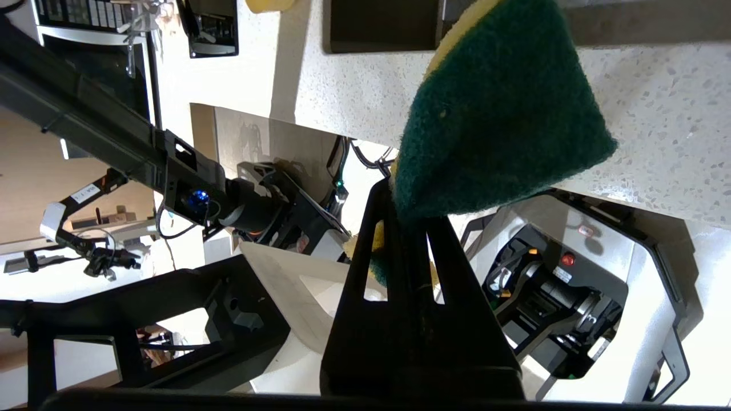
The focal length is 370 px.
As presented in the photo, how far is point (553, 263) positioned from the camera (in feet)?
3.015

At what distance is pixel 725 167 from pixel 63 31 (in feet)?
4.693

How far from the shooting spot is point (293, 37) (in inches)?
21.55

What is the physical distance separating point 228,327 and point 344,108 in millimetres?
302

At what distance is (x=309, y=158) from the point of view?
226.5 cm

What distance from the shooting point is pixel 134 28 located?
105.1 centimetres

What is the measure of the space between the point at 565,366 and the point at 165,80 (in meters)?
1.484

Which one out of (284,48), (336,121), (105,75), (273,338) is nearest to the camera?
(273,338)

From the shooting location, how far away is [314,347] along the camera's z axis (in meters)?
0.254

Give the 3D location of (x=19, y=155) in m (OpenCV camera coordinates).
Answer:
(-2.519, -0.379, 2.650)

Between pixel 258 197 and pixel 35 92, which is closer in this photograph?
pixel 35 92

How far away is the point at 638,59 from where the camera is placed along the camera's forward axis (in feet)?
0.733

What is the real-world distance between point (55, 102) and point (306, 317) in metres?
0.345

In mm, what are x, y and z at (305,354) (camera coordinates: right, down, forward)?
(-43, 104, 258)

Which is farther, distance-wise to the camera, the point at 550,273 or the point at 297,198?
the point at 550,273

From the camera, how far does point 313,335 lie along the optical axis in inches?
10.58

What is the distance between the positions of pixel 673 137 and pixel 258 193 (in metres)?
0.557

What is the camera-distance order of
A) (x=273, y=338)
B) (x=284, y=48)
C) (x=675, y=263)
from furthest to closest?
(x=675, y=263) > (x=284, y=48) > (x=273, y=338)

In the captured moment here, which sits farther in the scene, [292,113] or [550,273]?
[550,273]

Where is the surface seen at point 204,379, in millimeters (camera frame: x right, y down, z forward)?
(-101, 108, 229)

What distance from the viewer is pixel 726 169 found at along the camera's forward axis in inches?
7.90

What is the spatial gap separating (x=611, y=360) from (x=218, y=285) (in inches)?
36.96

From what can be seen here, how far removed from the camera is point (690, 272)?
872 mm
